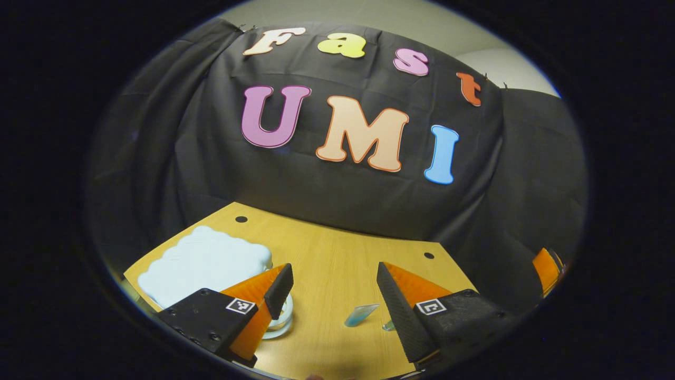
From where this photo was taken, how far away is pixel (414, 204)? approx. 676 mm
How far from the black cloth wall at (316, 195) is pixel (470, 169)? approx. 745 mm
Give the depth of the black cloth wall at (316, 195) relative to the camera. approx. 686 mm
How far off is pixel (392, 117) from whoever took this picture? approx. 589 mm
How far does the camera sit from pixel (220, 215)? approx. 591 mm
What's the camera's distance to pixel (392, 138)? approx. 613 mm
need distance pixel (463, 172) to pixel (392, 117) approx. 440 mm
